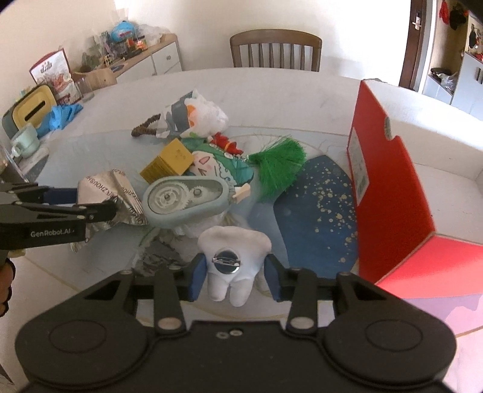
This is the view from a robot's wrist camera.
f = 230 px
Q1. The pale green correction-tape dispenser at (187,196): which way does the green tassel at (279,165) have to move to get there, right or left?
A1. left

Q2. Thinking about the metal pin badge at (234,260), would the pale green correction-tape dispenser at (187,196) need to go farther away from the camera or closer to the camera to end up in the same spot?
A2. closer

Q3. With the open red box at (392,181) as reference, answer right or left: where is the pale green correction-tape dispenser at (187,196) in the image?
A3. left

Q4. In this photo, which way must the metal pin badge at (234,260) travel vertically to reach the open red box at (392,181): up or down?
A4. up

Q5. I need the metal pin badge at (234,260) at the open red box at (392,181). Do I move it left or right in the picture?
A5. right

